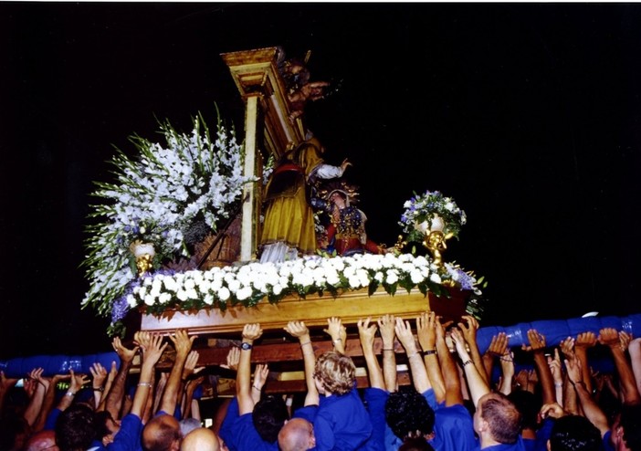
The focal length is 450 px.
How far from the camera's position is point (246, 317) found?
14.4 feet

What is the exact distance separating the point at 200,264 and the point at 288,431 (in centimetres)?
311

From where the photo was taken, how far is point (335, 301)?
14.0 feet

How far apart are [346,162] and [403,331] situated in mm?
3149

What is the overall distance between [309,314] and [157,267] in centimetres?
208

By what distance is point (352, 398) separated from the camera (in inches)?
126

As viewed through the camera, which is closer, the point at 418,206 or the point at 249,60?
the point at 418,206

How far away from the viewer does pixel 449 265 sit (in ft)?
16.1

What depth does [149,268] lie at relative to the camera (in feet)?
16.7

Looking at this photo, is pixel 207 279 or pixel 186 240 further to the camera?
pixel 186 240

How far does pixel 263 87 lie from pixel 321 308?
3.55m

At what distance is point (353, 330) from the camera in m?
4.79

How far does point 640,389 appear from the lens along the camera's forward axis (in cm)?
381

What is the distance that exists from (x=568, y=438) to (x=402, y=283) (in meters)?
1.76

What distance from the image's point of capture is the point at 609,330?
4.22m

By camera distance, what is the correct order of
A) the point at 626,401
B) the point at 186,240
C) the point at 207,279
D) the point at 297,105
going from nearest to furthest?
1. the point at 626,401
2. the point at 207,279
3. the point at 186,240
4. the point at 297,105

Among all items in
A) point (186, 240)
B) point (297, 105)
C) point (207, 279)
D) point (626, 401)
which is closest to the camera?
point (626, 401)

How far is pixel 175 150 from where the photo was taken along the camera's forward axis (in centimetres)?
578

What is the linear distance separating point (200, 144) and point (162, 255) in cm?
149

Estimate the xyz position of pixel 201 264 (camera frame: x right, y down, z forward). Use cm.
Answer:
(-149, 48, 560)

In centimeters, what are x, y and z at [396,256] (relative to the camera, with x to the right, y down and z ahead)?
(78, 32, 462)

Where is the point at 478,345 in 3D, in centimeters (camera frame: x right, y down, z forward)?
(161, 122, 456)
